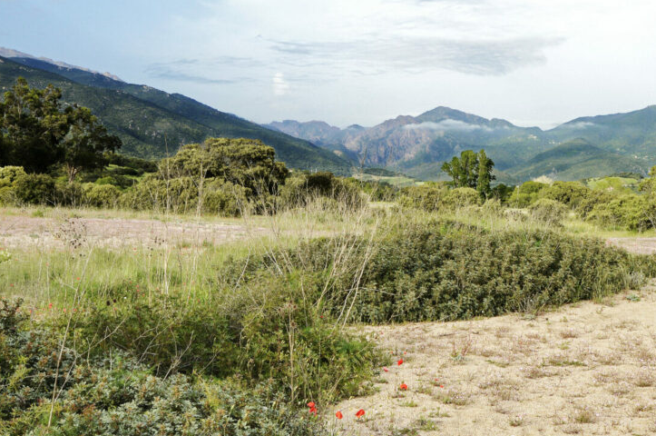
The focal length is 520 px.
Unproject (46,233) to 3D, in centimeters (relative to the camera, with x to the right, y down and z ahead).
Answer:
(-494, 27, 974)

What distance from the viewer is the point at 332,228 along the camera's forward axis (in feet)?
27.9

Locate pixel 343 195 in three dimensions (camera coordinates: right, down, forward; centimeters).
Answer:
(37, -51, 1202)

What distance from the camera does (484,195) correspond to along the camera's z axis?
25.4 meters

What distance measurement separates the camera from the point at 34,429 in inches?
93.6

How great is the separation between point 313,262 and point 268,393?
166 inches

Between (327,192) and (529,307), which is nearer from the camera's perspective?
(529,307)

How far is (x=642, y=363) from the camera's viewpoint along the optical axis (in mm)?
5040

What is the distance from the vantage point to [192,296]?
18.7 feet

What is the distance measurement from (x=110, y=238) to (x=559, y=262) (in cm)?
755

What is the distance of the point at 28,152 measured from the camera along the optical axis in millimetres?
23818

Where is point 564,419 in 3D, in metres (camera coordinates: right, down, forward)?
(1.80, 1.52, 3.85)

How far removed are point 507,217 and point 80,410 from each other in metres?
9.69

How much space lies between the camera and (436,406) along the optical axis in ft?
13.8

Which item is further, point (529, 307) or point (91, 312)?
point (529, 307)

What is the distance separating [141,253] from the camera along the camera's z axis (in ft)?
24.5

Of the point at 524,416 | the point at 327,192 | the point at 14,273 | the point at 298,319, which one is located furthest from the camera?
the point at 327,192

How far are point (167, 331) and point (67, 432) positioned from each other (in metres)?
1.65

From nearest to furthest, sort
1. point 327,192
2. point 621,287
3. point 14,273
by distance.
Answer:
point 14,273, point 621,287, point 327,192

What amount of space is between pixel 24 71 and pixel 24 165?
192 feet

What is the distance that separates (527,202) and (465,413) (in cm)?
2175

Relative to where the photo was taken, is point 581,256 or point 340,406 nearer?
point 340,406

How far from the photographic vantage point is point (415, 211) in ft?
37.0
